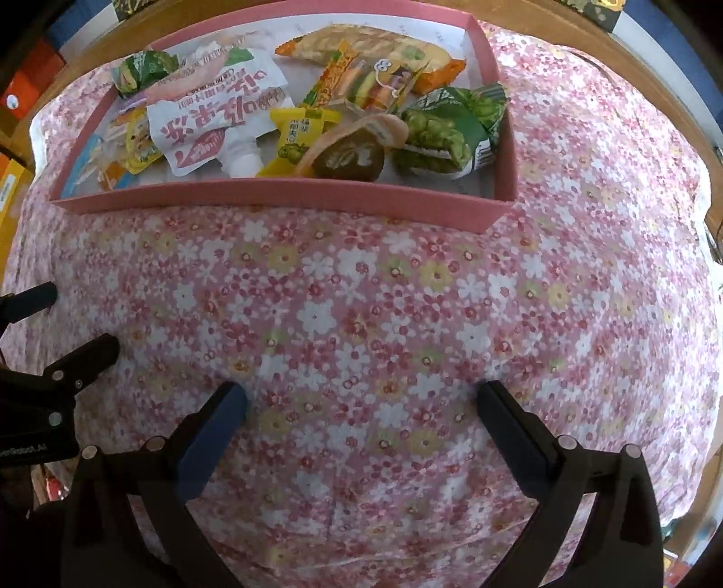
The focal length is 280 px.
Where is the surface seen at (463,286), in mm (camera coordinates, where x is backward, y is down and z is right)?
(-102, -6, 39)

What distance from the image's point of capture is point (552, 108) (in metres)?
0.114

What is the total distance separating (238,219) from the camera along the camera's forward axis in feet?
0.353

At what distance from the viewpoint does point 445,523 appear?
0.283ft

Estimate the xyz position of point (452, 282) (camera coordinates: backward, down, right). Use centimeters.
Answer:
(-10.3, -0.8, 3.5)

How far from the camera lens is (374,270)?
10.4 cm

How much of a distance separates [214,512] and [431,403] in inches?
4.31

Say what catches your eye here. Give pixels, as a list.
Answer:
- floral tablecloth (362, 326)

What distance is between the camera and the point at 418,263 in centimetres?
10.4

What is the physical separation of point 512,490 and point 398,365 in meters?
0.079

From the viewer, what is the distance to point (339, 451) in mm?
95

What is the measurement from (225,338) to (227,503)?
0.247 feet

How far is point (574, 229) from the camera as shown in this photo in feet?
0.352

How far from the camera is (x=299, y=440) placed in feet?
0.313

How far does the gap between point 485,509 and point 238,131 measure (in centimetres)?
21.0
